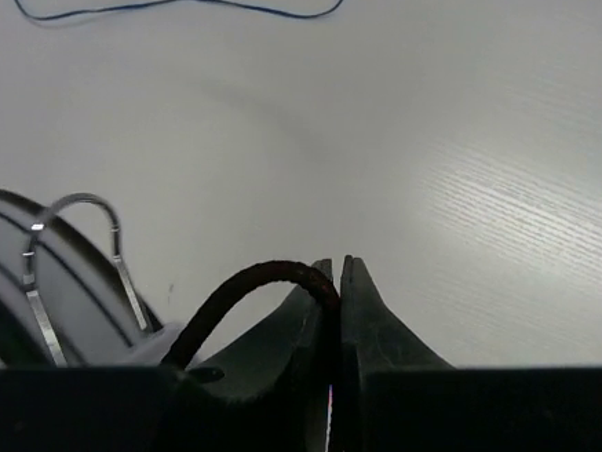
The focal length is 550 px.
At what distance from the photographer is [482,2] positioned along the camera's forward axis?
13.96 inches

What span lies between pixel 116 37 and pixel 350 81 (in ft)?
0.556

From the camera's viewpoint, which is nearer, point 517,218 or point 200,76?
point 517,218

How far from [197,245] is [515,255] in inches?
7.98

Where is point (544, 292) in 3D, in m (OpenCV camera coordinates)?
(0.150, 0.041, 0.323)

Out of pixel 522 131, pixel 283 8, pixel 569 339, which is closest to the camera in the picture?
pixel 569 339

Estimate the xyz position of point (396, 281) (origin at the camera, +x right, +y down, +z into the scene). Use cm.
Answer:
(6.0, 3.5, 33.9)

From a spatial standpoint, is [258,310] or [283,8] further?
[283,8]

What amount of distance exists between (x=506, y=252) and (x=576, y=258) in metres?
0.043

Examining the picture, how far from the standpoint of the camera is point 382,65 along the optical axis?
35.9 cm

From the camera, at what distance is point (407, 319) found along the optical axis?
0.335m

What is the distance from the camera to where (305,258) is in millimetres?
350

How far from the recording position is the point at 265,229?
35.6cm

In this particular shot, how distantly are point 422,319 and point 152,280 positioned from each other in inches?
6.85

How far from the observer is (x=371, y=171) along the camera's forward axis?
0.351m

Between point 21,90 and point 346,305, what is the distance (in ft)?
1.216

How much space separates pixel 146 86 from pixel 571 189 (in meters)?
0.292

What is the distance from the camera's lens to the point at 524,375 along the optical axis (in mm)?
33

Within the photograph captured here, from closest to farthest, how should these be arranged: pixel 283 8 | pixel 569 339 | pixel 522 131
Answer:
1. pixel 569 339
2. pixel 522 131
3. pixel 283 8

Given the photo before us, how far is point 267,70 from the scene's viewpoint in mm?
371

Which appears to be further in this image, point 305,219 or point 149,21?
point 149,21

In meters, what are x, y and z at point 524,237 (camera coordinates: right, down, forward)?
(0.140, 0.008, 0.330)

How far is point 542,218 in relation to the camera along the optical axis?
33.0cm
